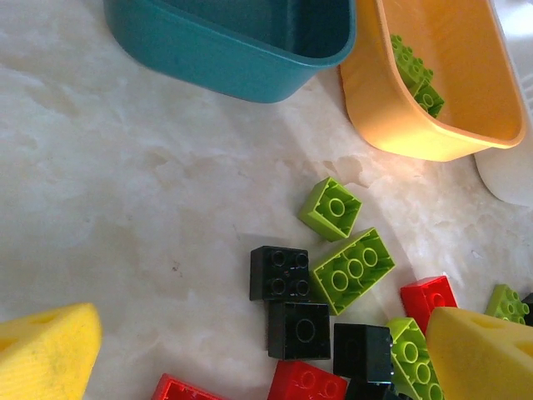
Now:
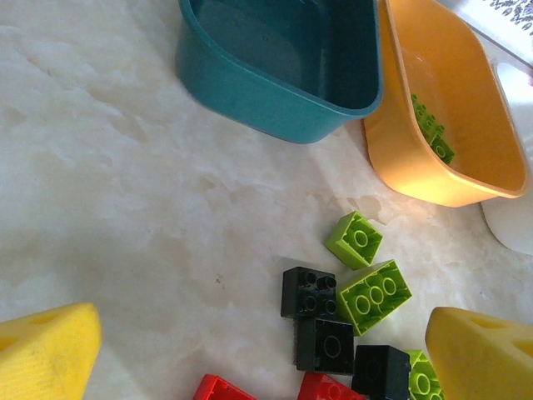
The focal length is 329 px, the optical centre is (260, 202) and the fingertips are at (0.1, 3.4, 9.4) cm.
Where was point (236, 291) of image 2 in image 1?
[196, 278]
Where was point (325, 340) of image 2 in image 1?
[296, 324]
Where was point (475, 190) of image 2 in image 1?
[466, 142]
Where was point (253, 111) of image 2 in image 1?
[206, 69]
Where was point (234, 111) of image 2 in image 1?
[183, 71]
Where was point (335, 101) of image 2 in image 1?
[301, 50]
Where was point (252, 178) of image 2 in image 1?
[210, 148]
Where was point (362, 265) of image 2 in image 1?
[339, 236]
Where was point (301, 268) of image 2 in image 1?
[268, 248]
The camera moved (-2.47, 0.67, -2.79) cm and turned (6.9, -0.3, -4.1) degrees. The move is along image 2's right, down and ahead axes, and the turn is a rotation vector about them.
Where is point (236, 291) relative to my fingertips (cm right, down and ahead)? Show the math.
Match in image 1: (196, 278)
Lens distortion: small
Corrected for the turn = (196, 278) rotated by (-6.9, 0.3, 4.1) degrees = (189, 316)
Disparity in x = 189 - 236 = -47 px
Pixels from centre = 189 - 260 = -71 px
Depth = (focal length × move right - pixels from centre × move ahead) / disparity = (329 × (-2.47) - (-71) × (-2.79)) / (-47) = (-812.63 - 198.09) / (-47) = -1010.72 / (-47) = 21.5 cm
Right of the camera = (x - centre x) × depth / focal length = (236 - 260) × 21.5 / 329 = -1.6 cm
Down from the camera = (y - centre y) × depth / focal length = (291 - 202) × 21.5 / 329 = 5.8 cm
Offset = (right, down, depth) - fingertips = (-1.6, 5.8, 21.5) - (0.1, 3.4, 9.4) = (-1.7, 2.4, 12.1) cm
Between the fingers? no
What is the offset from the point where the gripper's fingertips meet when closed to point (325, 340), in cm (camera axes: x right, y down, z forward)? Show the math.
Match in image 1: (296, 324)
Lens distortion: small
Corrected for the turn = (296, 324) rotated by (-6.9, 0.3, 4.1) degrees = (289, 374)
Disparity in x = 289 - 325 = -36 px
Pixels from centre = 289 - 260 = 29 px
Depth = (focal length × move right - pixels from centre × move ahead) / disparity = (329 × (-2.47) - 29 × (-2.79)) / (-36) = (-812.63 - (-80.91)) / (-36) = -731.72 / (-36) = 20.3 cm
Right of the camera = (x - centre x) × depth / focal length = (325 - 260) × 20.3 / 329 = 4.0 cm
Down from the camera = (y - centre y) × depth / focal length = (340 - 202) × 20.3 / 329 = 8.5 cm
Offset = (right, down, depth) - fingertips = (4.0, 8.5, 20.3) - (0.1, 3.4, 9.4) = (3.9, 5.1, 10.9) cm
Between the fingers? no
